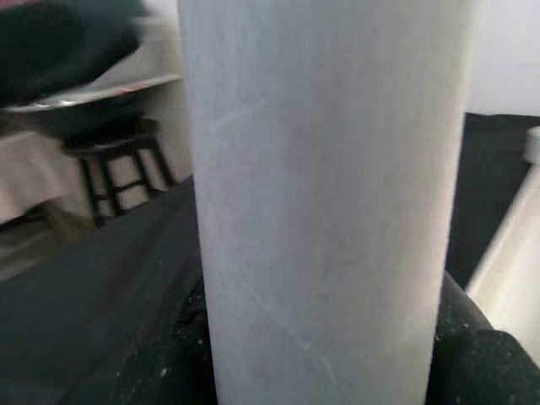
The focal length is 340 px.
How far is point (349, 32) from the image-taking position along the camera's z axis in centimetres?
4.0

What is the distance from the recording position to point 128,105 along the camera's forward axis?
0.949 m

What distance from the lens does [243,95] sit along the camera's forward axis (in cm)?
4.4

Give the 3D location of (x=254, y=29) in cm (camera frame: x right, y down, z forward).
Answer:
(-0.2, -2.0, 4.1)

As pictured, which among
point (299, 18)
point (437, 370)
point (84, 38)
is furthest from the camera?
point (84, 38)

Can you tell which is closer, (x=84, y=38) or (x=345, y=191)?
(x=345, y=191)

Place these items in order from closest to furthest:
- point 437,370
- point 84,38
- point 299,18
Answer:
point 299,18 → point 437,370 → point 84,38

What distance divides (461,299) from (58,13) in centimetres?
101.4

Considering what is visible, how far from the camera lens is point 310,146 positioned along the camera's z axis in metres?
0.044

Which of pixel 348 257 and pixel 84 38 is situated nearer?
pixel 348 257

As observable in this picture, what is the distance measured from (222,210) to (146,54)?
966 mm

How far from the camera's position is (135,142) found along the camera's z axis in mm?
976

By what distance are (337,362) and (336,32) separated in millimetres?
46

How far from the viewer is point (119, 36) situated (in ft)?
2.792

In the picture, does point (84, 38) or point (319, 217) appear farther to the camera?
point (84, 38)

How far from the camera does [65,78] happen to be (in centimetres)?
84.5

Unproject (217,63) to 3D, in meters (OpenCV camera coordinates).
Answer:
(-0.007, -0.018, 0.045)

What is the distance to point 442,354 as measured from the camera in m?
0.061

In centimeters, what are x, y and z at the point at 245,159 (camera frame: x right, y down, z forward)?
(-0.3, -0.5, 4.7)

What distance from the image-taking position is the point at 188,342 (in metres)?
0.061

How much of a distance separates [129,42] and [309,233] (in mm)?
977

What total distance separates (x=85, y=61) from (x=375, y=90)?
0.989m

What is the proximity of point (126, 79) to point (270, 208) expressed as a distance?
97.0cm
